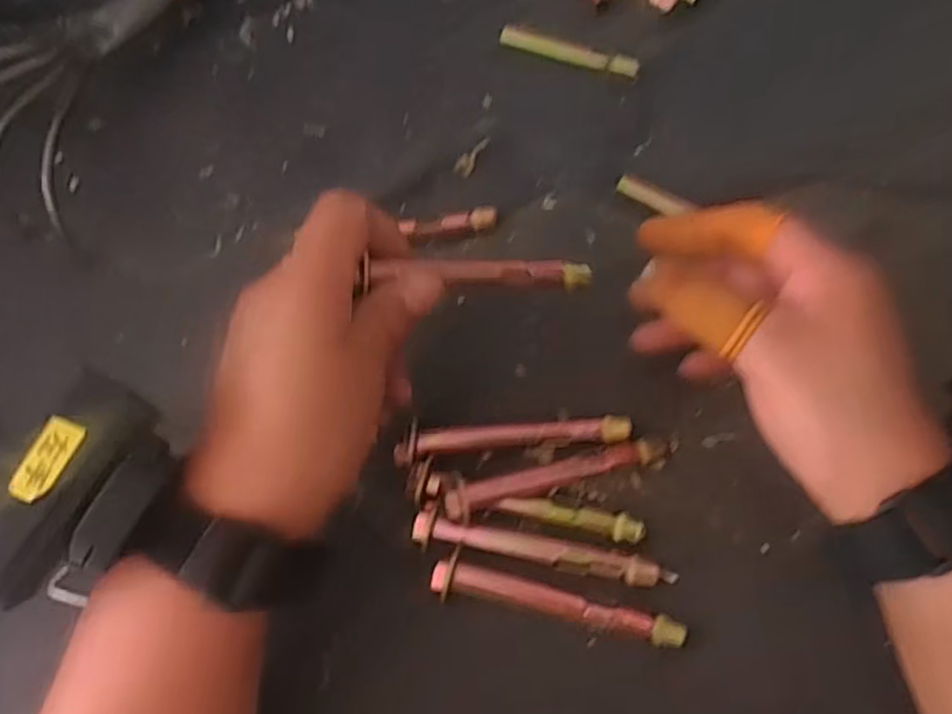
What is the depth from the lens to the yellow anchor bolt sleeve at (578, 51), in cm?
40.1
